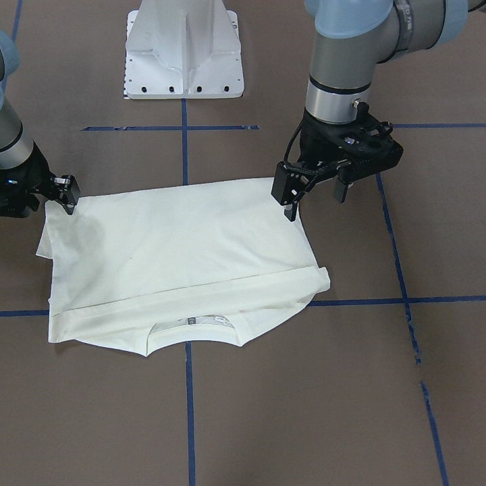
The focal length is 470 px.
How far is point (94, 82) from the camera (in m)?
1.038
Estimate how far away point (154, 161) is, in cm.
96.2
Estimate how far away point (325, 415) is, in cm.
76.8
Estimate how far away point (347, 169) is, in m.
0.550
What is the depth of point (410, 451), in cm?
74.7
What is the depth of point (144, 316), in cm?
80.6
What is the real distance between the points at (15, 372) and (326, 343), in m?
0.530
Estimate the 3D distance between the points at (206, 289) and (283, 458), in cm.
30.3
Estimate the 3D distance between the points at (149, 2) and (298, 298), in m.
0.657
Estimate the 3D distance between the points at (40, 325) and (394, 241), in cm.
67.7
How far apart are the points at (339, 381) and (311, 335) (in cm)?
8.9
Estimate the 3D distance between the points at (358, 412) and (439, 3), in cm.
60.3
